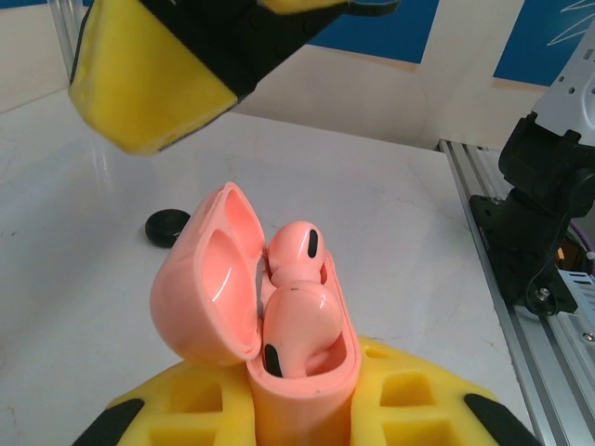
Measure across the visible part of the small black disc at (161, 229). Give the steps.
True span ~ 4.3 cm
Edges: (153, 243), (174, 209)
Span in pixels = sqrt((174 - 153)**2 + (243 - 209)**2) = 40 px
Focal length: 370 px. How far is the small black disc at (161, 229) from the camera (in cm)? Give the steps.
Depth = focal length * true span / span in pixels = 370 * 4.3 / 40 = 39.8 cm
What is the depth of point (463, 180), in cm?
57.0
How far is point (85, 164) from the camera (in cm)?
47.3
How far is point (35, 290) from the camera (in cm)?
30.7
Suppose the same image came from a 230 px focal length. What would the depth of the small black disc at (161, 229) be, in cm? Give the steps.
Depth = focal length * true span / span in pixels = 230 * 4.3 / 40 = 24.7 cm
